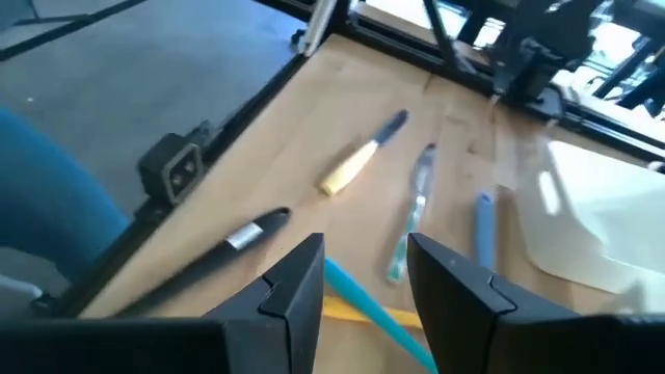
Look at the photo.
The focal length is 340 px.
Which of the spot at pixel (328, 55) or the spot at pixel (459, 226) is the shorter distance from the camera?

the spot at pixel (459, 226)

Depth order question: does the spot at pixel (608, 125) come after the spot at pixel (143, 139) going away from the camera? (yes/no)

no

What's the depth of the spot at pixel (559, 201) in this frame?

~34.1 cm

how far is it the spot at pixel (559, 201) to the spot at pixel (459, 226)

~10.2 cm

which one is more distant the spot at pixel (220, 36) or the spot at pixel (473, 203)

the spot at pixel (220, 36)

